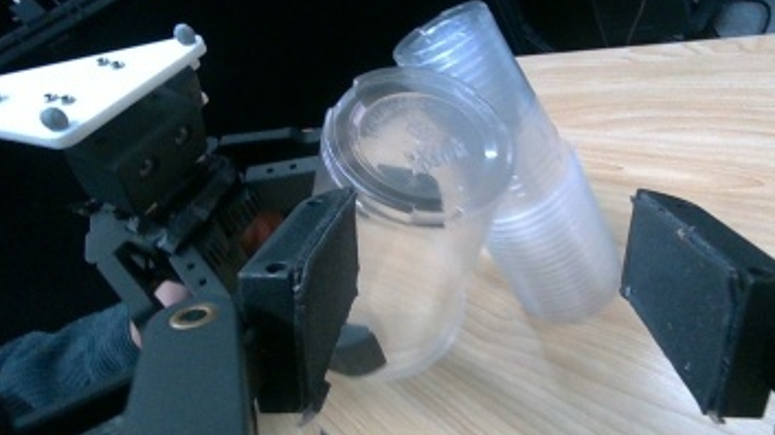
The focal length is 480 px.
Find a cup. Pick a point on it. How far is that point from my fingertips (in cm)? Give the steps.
Where the fingertips would meet: pixel (482, 229), depth ≈ 11.2 cm
Cup: pixel (416, 146), depth ≈ 12.6 cm
Ahead = object depth - fingertip depth = 12.6 - 11.2 = 1.4 cm
Right of the fingertips ≈ -1.6 cm
Down from the fingertips ≈ -2.1 cm
Total distance = √(ahead² + right² + down²) = √(1.4² + (-1.6)² + (-2.1)²) = 3.0 cm
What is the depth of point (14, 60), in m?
0.887
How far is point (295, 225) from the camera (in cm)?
8.2
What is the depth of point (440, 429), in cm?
27.9
